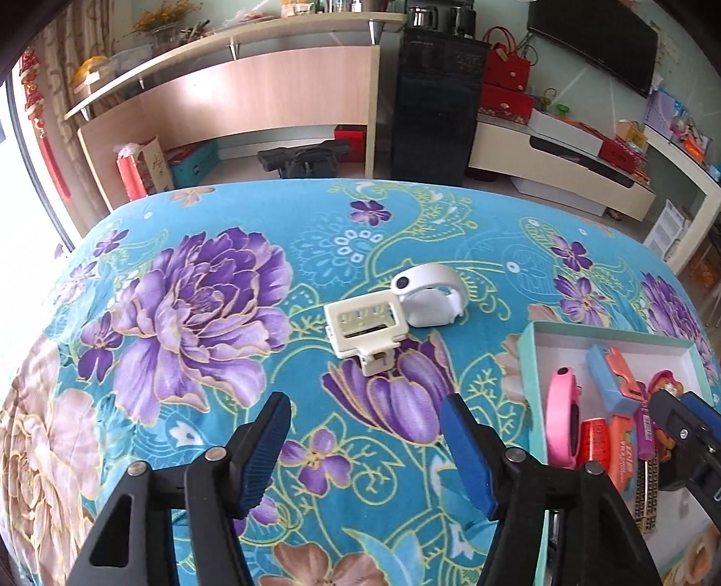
Guess how far the surface at (161, 206) is from the lens. Use cm.
~33.6 centimeters
Guess how far the surface at (278, 245) is from the lens. Use cm.
~27.1 centimeters
Guess how far the surface at (356, 299) is from the lens. Use cm.
~19.5 centimeters
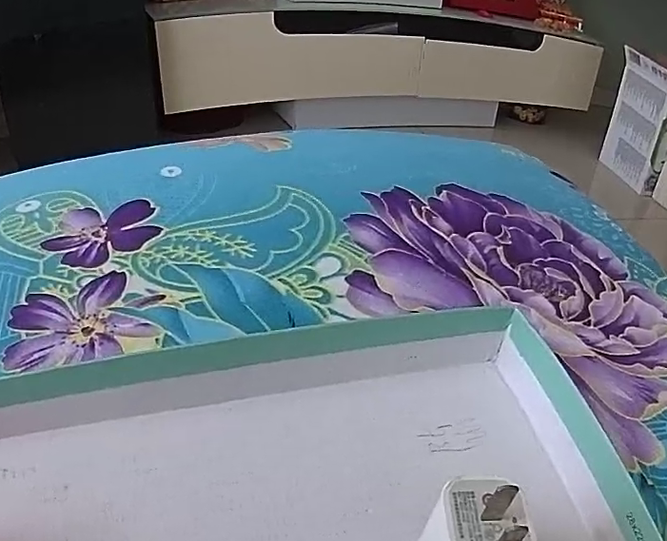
Guess how far the surface at (2, 337) is from the lens. Use cm.
~24.3 centimeters
Guess how far the surface at (404, 103) is from the lens. Use cm.
~154.0 centimeters
Guess how far the surface at (659, 272) is from the lens. Use cm.
~35.8 centimeters
